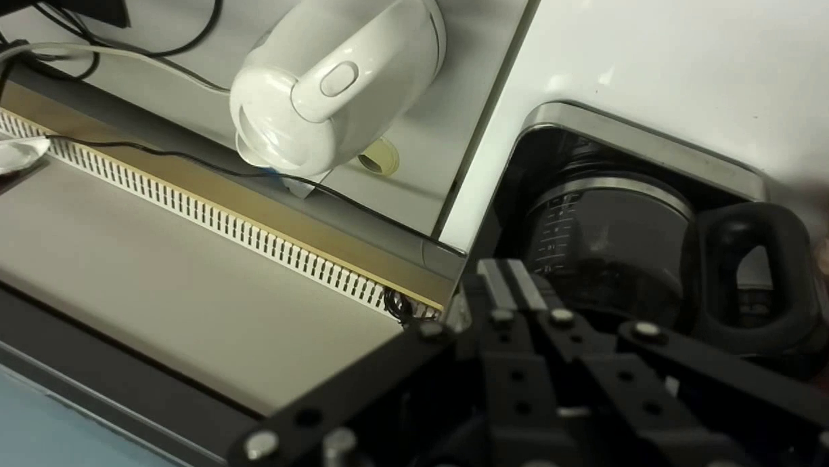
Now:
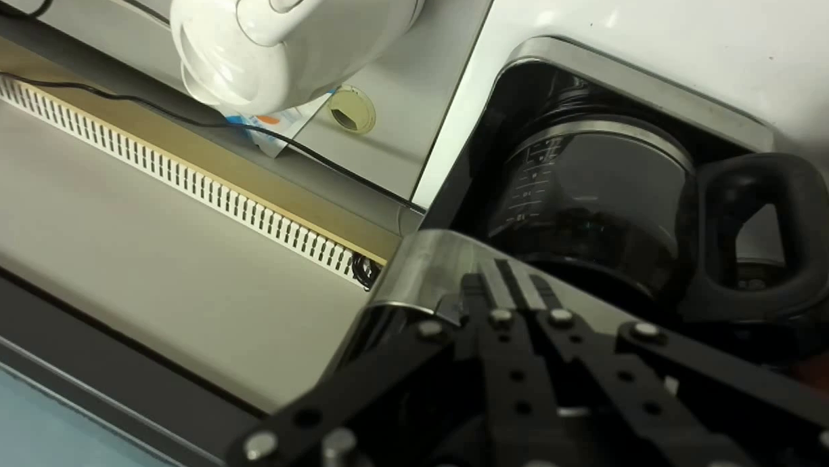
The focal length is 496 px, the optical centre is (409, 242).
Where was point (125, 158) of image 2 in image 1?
[169, 207]
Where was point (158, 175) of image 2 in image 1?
[200, 221]
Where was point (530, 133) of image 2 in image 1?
[548, 186]
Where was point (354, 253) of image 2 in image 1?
[385, 287]
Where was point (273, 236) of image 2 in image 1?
[306, 272]
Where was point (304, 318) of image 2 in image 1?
[341, 350]
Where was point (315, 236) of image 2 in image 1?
[347, 272]
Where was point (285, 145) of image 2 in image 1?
[313, 188]
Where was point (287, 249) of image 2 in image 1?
[320, 284]
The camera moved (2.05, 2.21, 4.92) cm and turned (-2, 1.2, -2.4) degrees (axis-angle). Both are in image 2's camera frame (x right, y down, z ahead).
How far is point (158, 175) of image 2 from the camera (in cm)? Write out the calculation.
In image 1: (200, 221)
Lens distortion: small
Without the rotation = (200, 221) rotated by (2, -1.2, 2.4) degrees = (189, 194)
Parallax in x = 189 - 158 = 31 px
Pixels from centre = 189 - 409 = -220 px
Depth = (focal length * move right - pixels from centre * move ahead) / parallax = (496 * 2.05 - (-220) * 4.92) / 31 = (1016.8 - (-1082.4)) / 31 = 2099.2 / 31 = 67.7 cm
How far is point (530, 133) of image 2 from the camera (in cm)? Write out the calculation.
In image 1: (548, 186)
Lens distortion: small
Without the rotation = (548, 186) rotated by (2, -1.2, 2.4) degrees = (540, 174)
Parallax in y = 174 - 133 = 41 px
Pixels from centre = 174 - 242 = -68 px
Depth = (focal length * move down - pixels from centre * move ahead) / parallax = (496 * 2.21 - (-68) * 4.92) / 41 = (1096.16 - (-334.56)) / 41 = 1430.72 / 41 = 34.9 cm
